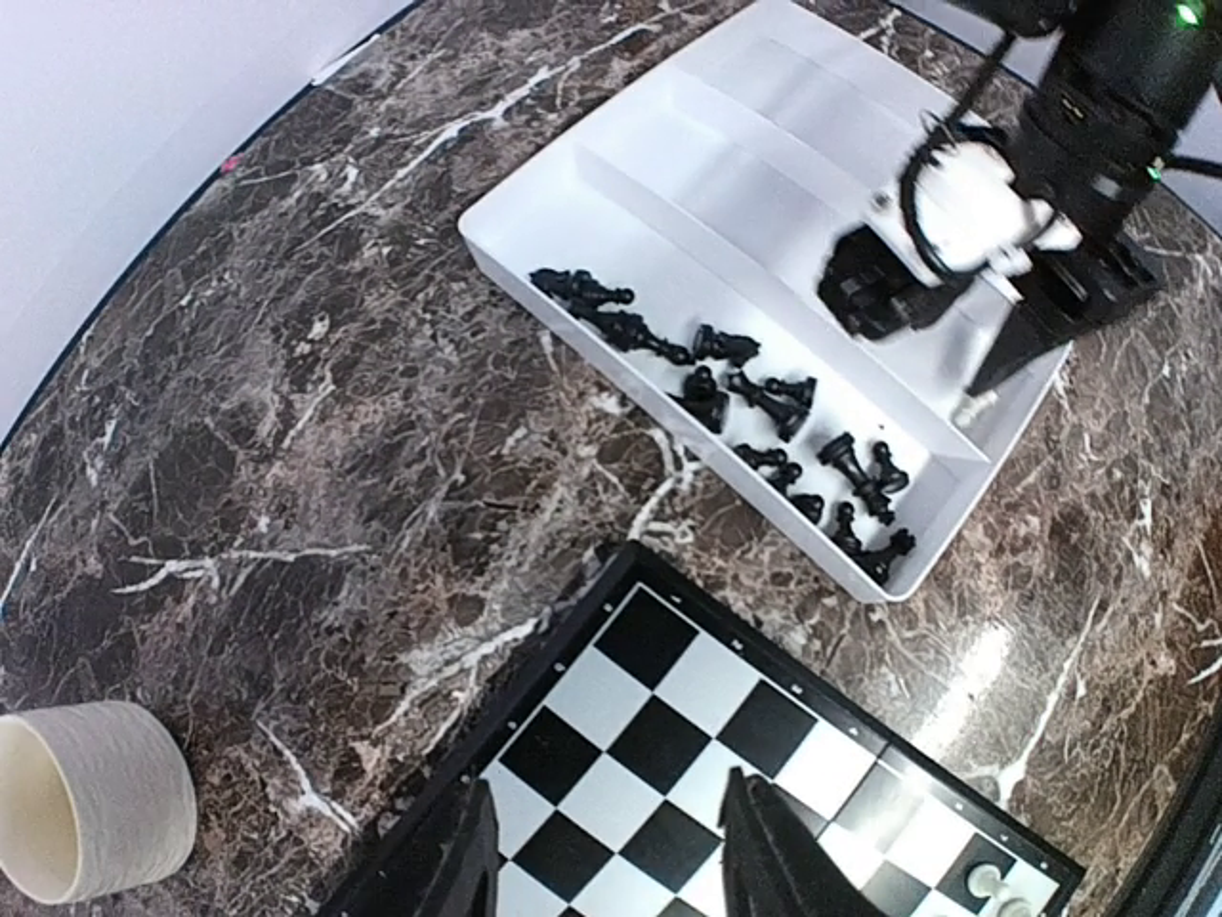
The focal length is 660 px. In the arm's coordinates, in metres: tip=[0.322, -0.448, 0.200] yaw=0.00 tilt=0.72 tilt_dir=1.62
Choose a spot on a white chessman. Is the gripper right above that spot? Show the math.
White chessman: pixel (986, 883)
Where the gripper would land: (629, 716)
Error right in the picture: about 0.157 m
Error up in the picture: about -0.094 m
Picture right, in the arm's axes = (cos(yaw), sin(yaw)) = (cos(0.00), sin(0.00)) = (1.000, 0.000)
Picture up, in the arm's axes = (-sin(yaw), cos(yaw)) = (0.000, 1.000)
Move = error right * picture right + error up * picture up = 0.157 * (1.000, 0.000) + (-0.094) * (0.000, 1.000) = (0.157, -0.094) m
Target = tip + move = (0.322, -0.448) + (0.157, -0.094) = (0.479, -0.542) m
Length of the move = sqrt(0.157^2 + (-0.094)^2) = 0.183 m
Lined up (within 0.02 m)? 0.183 >= 0.02, so no
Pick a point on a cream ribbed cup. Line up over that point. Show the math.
Cream ribbed cup: pixel (96, 782)
Where the gripper would land: (629, 716)
Error right in the picture: about -0.231 m
Error up in the picture: about -0.045 m
Picture right, in the arm's axes = (cos(yaw), sin(yaw)) = (cos(0.00), sin(0.00)) = (1.000, 0.000)
Picture up, in the arm's axes = (-sin(yaw), cos(yaw)) = (0.000, 1.000)
Move = error right * picture right + error up * picture up = -0.231 * (1.000, 0.000) + (-0.045) * (0.000, 1.000) = (-0.231, -0.045) m
Target = tip + move = (0.322, -0.448) + (-0.231, -0.045) = (0.091, -0.493) m
Length of the move = sqrt((-0.231)^2 + (-0.045)^2) = 0.235 m
Lined up before the move (within 0.02 m)? 0.235 >= 0.02, so no
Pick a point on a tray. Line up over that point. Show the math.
Tray: pixel (707, 191)
Where the gripper would land: (629, 716)
Error right in the picture: about 0.051 m
Error up in the picture: about 0.259 m
Picture right, in the arm's axes = (cos(yaw), sin(yaw)) = (cos(0.00), sin(0.00)) = (1.000, 0.000)
Picture up, in the arm's axes = (-sin(yaw), cos(yaw)) = (0.000, 1.000)
Move = error right * picture right + error up * picture up = 0.051 * (1.000, 0.000) + 0.259 * (0.000, 1.000) = (0.051, 0.259) m
Target = tip + move = (0.322, -0.448) + (0.051, 0.259) = (0.373, -0.189) m
Length of the move = sqrt(0.051^2 + 0.259^2) = 0.264 m
Lined up before the move (within 0.02 m)? 0.264 >= 0.02, so no
